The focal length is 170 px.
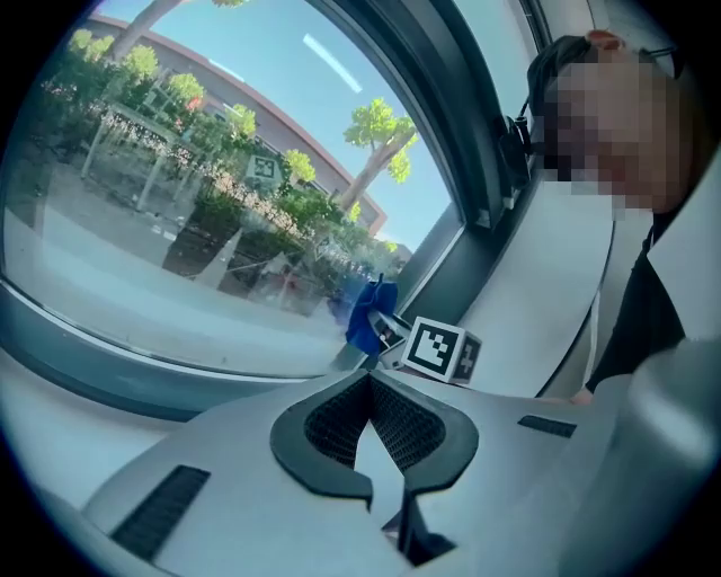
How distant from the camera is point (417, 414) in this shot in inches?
2.52

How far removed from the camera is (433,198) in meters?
0.368

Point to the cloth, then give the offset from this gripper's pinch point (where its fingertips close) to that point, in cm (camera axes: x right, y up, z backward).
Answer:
(363, 312), offset (-1.0, 0.4, -21.1)

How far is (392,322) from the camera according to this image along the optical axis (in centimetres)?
28.7

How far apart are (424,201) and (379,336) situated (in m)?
0.319

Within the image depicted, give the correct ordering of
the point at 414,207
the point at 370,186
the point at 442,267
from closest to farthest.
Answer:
1. the point at 370,186
2. the point at 414,207
3. the point at 442,267

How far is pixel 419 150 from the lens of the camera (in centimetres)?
27.3

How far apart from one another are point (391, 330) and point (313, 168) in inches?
11.19

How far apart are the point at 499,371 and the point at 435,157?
0.475 meters

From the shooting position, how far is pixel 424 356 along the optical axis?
19.4cm

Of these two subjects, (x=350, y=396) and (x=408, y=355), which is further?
(x=408, y=355)

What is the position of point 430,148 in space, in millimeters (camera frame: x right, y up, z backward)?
(126, 265, -260)

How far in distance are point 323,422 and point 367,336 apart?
252 millimetres

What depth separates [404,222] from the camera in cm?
38.3

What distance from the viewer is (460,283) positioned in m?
0.391

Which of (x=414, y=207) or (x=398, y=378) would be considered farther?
(x=414, y=207)

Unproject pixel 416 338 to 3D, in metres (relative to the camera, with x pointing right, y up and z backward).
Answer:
(0.066, -0.066, -0.209)

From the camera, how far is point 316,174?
0.787ft

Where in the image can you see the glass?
[203, 168]
